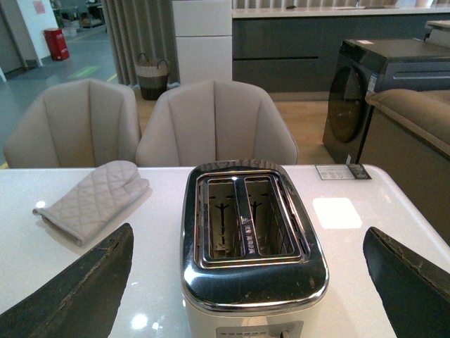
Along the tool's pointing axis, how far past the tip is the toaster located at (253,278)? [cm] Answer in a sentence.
The along-axis distance from the fingertips to the toaster located at (253,278) works out to 11.1 cm.
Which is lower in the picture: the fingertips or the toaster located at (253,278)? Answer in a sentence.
The toaster located at (253,278) is lower in the picture.
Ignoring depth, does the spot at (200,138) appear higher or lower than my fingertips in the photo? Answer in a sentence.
The spot at (200,138) is higher in the photo.
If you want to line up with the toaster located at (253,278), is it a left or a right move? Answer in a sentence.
With respect to the fingers, the toaster located at (253,278) is located on the right.
